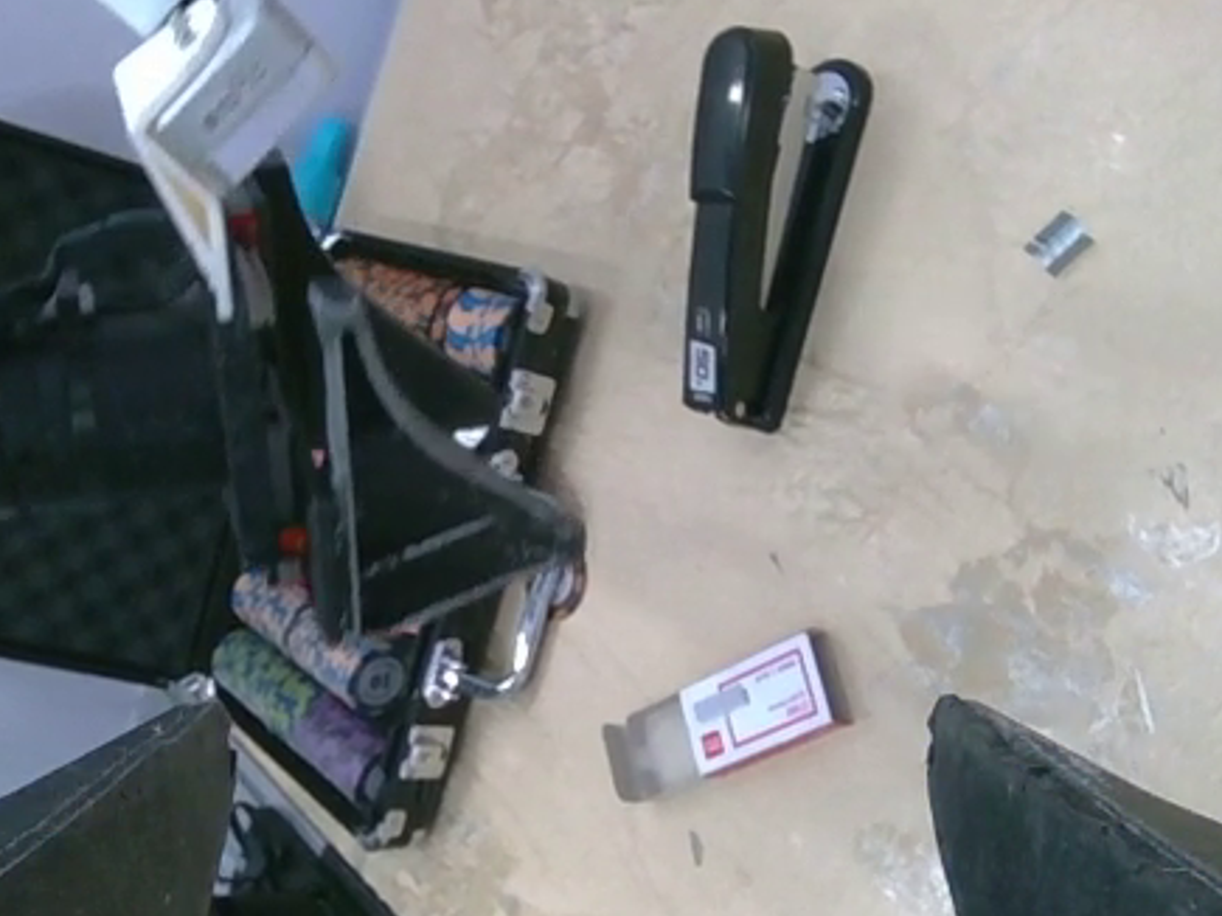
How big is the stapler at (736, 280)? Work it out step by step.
Real span ≈ 13.8 cm
Edge pixels: (704, 411), (793, 57)
Span in pixels = √((793 - 704)² + (411 - 57)²) = 365 px
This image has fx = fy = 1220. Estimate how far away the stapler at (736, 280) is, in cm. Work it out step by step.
Depth = focal length · real span / span in pixels = 1220 · 13.8 / 365 = 46.1 cm
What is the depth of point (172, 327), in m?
0.325
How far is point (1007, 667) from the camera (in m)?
0.423
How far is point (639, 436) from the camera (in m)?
0.563
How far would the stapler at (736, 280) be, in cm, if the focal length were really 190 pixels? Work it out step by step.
Depth = focal length · real span / span in pixels = 190 · 13.8 / 365 = 7.2 cm
